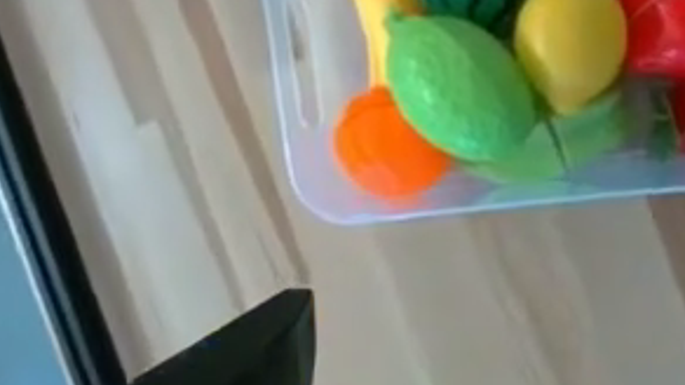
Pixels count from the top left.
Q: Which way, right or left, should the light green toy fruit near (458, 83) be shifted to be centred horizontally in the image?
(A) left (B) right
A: A
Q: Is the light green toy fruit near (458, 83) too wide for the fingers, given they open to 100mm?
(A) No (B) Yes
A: A
